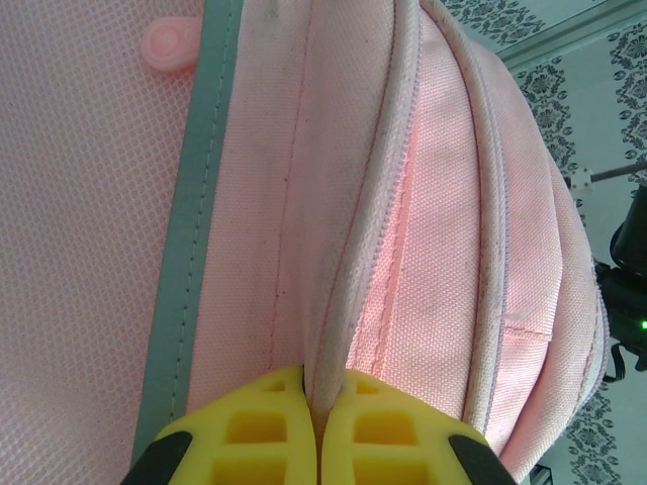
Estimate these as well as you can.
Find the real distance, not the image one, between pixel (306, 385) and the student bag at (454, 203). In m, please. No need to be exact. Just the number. 0.07
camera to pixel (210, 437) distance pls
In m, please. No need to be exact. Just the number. 0.06
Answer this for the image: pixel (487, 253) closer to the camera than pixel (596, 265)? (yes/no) Yes.
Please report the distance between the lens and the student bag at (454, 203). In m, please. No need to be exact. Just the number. 0.11
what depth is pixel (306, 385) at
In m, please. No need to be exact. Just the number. 0.08
